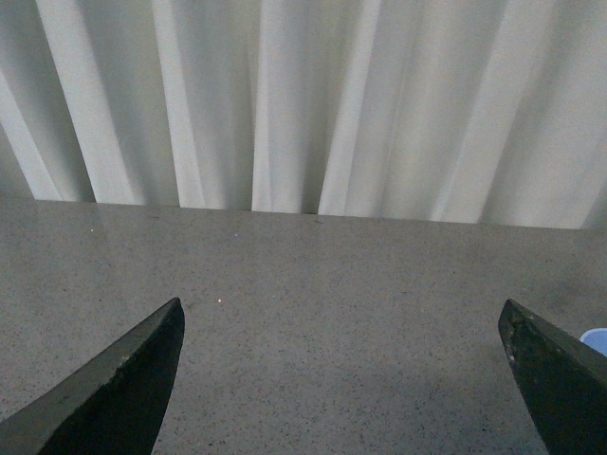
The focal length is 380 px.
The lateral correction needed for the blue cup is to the right.
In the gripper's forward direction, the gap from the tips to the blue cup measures 6.2 in.
